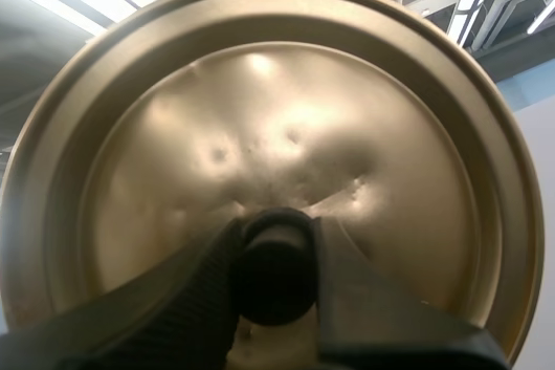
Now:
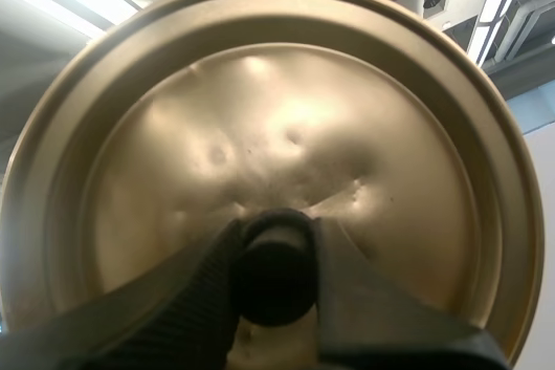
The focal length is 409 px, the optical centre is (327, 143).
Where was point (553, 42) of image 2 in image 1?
[528, 32]
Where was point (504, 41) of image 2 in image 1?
[481, 30]
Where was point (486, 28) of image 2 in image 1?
[464, 16]
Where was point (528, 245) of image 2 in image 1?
moved
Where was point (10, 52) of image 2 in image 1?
out of view
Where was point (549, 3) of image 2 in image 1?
out of view
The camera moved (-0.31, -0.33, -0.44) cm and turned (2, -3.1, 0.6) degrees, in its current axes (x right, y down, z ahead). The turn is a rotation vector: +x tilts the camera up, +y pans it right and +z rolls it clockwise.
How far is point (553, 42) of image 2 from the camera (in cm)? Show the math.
In image 1: (528, 32)
Lens distortion: small
Without the rotation = (528, 32) rotated by (-2, 3.1, -0.6) degrees = (553, 42)
Parallax in x = 553 − 553 = 0 px, too small to triangulate
Estimated depth ≈ 483.3 cm
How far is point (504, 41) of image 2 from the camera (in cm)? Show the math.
In image 1: (481, 30)
Lens distortion: small
Without the rotation = (481, 30) rotated by (-2, 3.1, -0.6) degrees = (504, 41)
Parallax in x = 504 − 504 = 0 px, too small to triangulate
Estimated depth ≈ 471.3 cm
